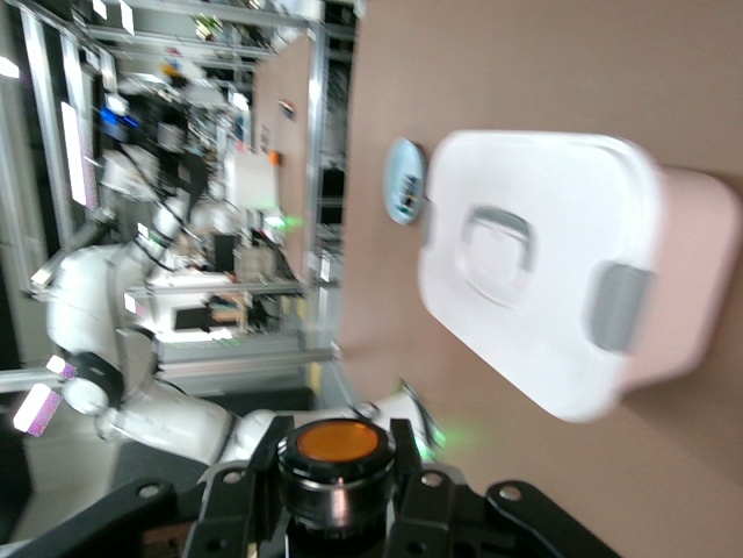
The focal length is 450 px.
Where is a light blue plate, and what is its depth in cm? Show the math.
Pixel: (406, 159)
Edge pixels: (400, 223), (408, 141)
Span in pixels = sqrt((408 - 400)^2 + (223 - 141)^2) = 82 px
True span ≈ 17.9 cm
Distance = focal length * true span / span in pixels = 450 * 17.9 / 82 = 98.2 cm
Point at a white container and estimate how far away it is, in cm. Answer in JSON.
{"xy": [576, 258], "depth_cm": 35.3}
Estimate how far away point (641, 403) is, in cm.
47.2
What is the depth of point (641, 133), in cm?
46.2
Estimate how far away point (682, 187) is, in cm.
33.7
